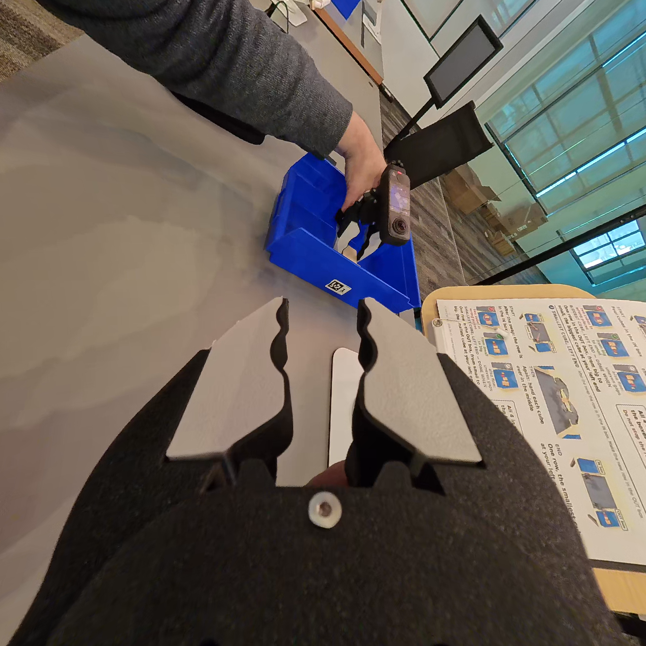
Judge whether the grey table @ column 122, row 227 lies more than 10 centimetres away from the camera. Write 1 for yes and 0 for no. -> 1
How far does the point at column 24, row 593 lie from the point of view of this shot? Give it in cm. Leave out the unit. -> 19.1
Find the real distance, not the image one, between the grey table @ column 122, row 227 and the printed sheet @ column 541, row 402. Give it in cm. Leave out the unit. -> 53.5
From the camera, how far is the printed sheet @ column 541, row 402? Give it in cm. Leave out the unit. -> 31.0
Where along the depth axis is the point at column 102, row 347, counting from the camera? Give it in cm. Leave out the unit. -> 27.3
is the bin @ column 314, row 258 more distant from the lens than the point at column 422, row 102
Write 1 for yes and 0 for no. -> 0
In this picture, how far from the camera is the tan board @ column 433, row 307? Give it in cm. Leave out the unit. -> 39.3
